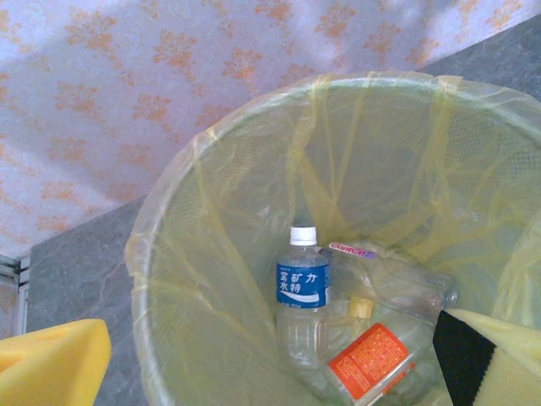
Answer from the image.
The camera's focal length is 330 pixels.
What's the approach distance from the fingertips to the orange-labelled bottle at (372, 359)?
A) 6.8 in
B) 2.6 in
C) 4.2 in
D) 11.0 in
A) 6.8 in

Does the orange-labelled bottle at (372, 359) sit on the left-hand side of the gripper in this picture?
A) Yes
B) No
B) No

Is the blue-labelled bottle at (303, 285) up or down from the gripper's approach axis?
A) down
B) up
A) down

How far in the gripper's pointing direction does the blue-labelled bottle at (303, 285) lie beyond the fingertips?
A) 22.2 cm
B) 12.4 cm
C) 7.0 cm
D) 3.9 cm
A) 22.2 cm

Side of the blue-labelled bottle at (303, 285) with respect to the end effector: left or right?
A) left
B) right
B) right

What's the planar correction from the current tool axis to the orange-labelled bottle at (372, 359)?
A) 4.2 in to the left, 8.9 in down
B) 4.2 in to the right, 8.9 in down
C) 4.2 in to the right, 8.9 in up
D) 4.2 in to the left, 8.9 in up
B) 4.2 in to the right, 8.9 in down

